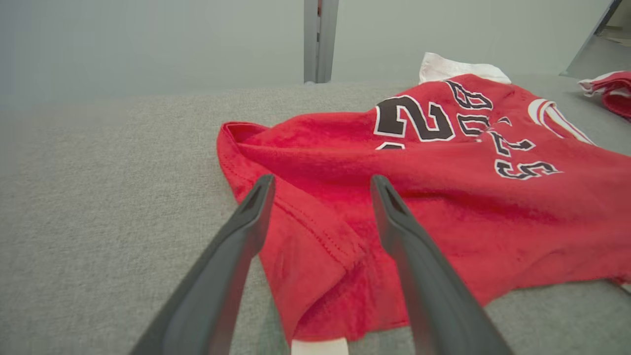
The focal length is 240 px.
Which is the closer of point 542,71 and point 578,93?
point 578,93

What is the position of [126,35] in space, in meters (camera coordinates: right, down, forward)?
(-0.381, -0.270, 0.464)

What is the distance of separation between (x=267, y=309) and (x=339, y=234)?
5.5cm

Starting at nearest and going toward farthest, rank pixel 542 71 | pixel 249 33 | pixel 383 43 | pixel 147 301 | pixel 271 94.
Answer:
pixel 147 301, pixel 271 94, pixel 249 33, pixel 383 43, pixel 542 71

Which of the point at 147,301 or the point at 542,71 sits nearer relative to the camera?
the point at 147,301

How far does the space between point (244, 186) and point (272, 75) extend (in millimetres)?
508

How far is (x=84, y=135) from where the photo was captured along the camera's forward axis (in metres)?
0.22

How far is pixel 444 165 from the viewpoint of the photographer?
155 mm

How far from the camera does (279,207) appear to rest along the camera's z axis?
152 mm

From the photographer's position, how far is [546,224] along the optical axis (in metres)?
0.15

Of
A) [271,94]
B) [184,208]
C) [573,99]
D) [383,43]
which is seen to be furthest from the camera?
[383,43]

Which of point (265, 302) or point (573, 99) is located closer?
point (265, 302)

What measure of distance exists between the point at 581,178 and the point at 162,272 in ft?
0.94

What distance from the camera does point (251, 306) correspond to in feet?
0.41

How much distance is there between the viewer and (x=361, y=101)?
0.29 metres

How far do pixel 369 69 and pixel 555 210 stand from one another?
59.3 cm

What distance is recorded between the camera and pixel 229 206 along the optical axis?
16.7 cm

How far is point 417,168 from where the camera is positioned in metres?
0.15

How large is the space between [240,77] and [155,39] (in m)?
0.18

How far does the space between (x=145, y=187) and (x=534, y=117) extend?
40.4cm

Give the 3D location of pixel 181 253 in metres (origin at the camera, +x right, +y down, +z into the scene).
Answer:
(-0.080, 0.051, 0.142)

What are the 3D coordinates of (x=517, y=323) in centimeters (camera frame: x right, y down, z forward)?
(11.0, 8.4, 12.4)

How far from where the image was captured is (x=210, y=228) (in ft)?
0.51
